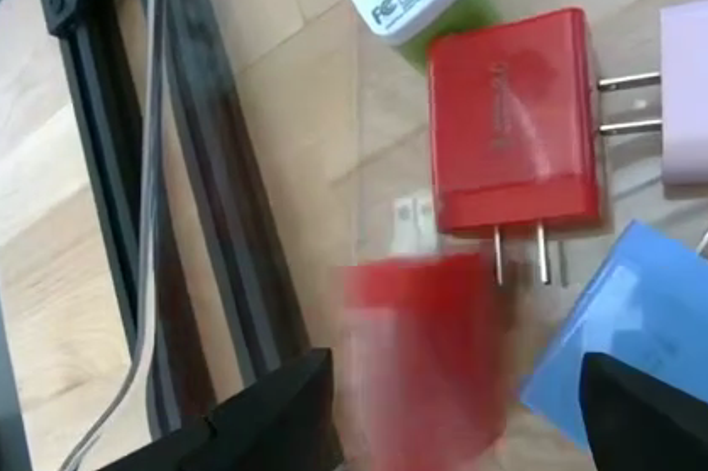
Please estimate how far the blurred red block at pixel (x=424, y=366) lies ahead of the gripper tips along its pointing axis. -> 38 millimetres
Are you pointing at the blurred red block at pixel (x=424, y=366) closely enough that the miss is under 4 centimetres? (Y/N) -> Y
